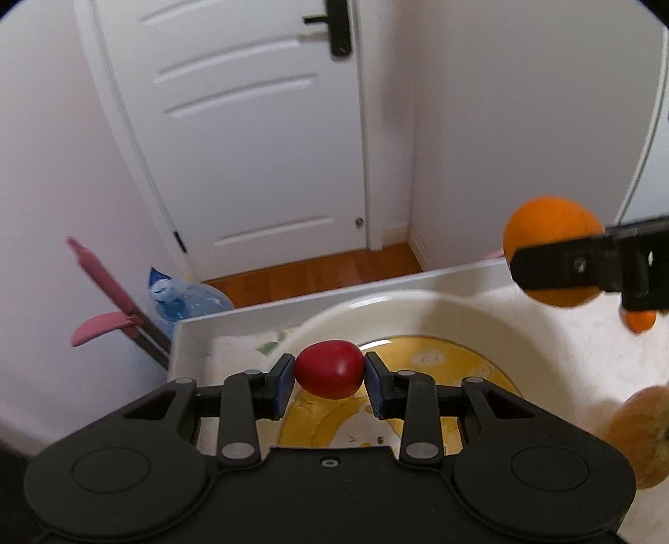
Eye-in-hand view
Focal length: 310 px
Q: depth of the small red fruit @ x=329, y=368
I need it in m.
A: Around 0.136 metres.
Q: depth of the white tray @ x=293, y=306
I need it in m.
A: Around 0.199 metres.
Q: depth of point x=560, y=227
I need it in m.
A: Around 0.101 metres.
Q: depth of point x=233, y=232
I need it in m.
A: Around 1.162 metres.
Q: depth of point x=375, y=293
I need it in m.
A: Around 0.199 metres.
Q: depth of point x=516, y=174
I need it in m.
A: Around 0.539 metres.
